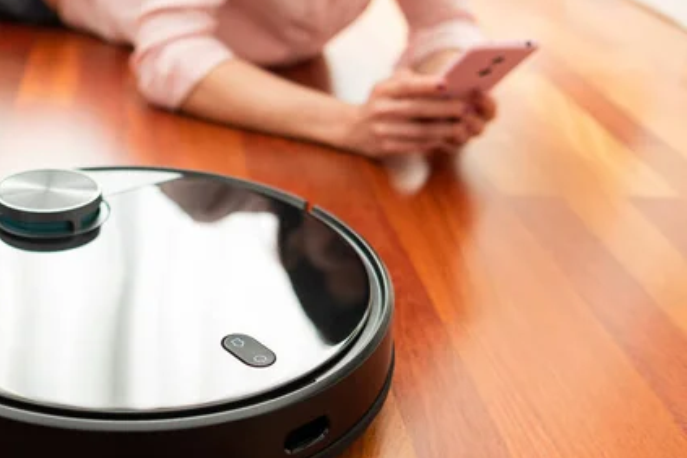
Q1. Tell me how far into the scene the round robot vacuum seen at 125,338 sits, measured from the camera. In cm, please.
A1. 106.2 centimetres from the camera.

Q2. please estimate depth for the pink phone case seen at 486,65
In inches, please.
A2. About 58.7 inches from the camera.

